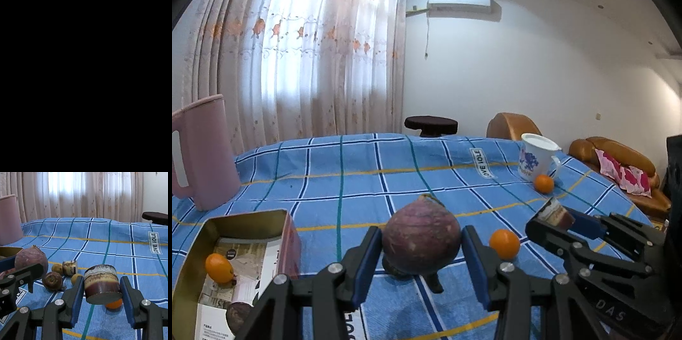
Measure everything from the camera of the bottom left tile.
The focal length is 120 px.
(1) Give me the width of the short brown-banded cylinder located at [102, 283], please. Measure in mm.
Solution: 32 mm
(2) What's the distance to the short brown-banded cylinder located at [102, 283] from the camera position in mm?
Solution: 100 mm
